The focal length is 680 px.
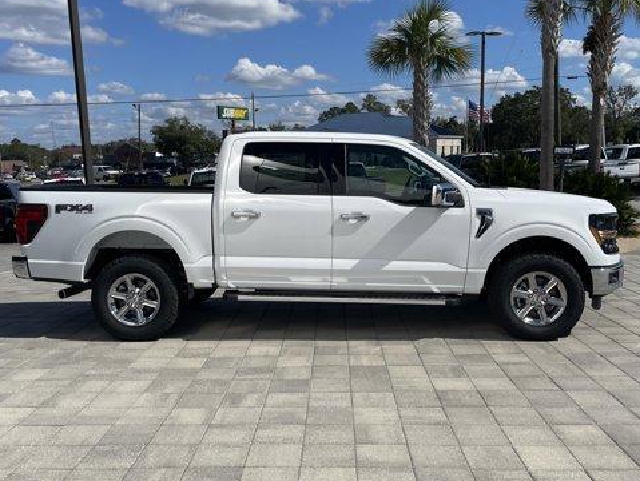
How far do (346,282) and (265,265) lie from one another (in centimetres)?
78

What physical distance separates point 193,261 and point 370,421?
2.60 meters

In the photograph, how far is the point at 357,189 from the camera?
629 centimetres

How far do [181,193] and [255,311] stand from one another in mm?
1906

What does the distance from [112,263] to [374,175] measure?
264 centimetres

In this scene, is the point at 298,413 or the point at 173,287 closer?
the point at 298,413

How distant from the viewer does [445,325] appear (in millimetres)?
6988

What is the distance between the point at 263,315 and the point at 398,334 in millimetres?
1672

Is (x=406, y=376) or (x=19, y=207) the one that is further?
(x=19, y=207)

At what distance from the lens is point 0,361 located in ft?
20.1

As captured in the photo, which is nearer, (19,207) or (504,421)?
(504,421)

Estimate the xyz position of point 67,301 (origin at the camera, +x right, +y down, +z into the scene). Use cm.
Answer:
(-330, 79, 883)

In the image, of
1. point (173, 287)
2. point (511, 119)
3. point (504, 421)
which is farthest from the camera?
point (511, 119)

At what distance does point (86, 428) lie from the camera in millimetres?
4546

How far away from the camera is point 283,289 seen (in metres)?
6.39

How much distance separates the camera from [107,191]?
6.55m

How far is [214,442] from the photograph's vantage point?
4264mm

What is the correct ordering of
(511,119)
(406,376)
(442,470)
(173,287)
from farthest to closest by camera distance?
(511,119) > (173,287) > (406,376) > (442,470)

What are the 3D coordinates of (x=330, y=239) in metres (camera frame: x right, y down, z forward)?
(0.10, -0.01, 6.24)

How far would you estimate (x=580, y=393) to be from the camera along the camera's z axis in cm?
501

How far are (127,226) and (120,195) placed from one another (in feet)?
1.04

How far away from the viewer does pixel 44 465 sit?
13.2ft

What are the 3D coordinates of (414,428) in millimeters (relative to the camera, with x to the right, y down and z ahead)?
(622, 1231, 4435)
